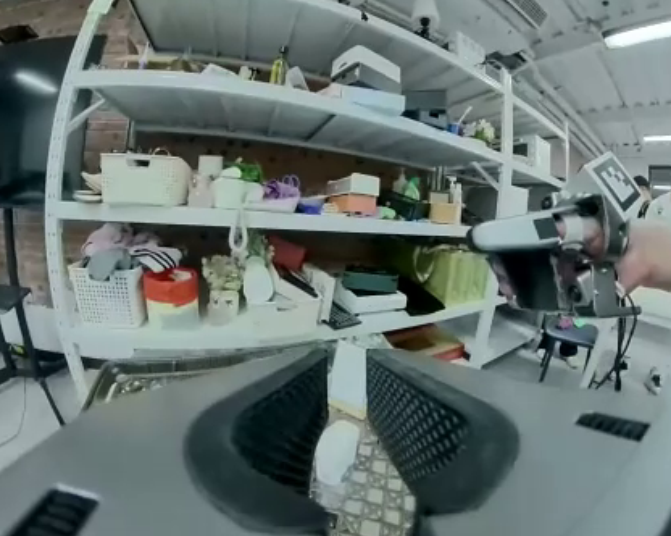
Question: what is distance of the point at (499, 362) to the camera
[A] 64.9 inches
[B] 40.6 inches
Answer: A

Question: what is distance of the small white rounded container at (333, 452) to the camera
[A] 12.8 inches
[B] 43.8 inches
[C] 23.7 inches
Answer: A

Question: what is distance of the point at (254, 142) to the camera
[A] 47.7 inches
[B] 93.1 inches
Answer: A

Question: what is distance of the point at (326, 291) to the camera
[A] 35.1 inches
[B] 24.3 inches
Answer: A

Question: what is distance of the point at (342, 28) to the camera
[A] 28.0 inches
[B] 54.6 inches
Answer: A

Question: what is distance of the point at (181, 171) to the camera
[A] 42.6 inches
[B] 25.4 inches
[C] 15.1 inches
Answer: B

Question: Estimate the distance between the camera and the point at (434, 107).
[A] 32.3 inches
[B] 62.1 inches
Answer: A

